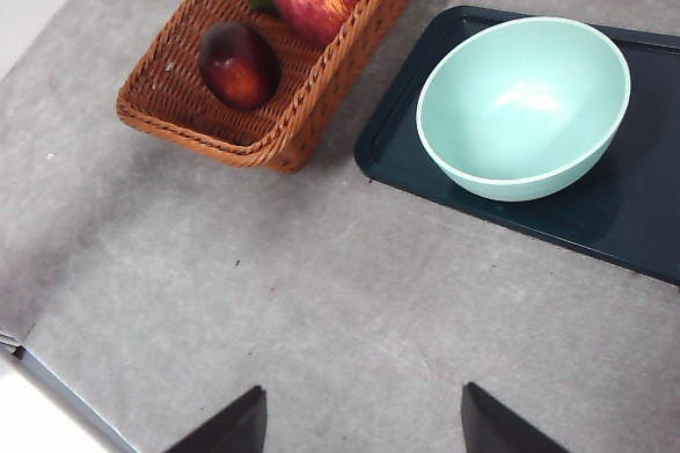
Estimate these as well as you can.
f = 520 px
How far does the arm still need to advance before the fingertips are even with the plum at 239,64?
0.340 m
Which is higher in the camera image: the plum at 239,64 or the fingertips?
the plum at 239,64
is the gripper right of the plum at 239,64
yes
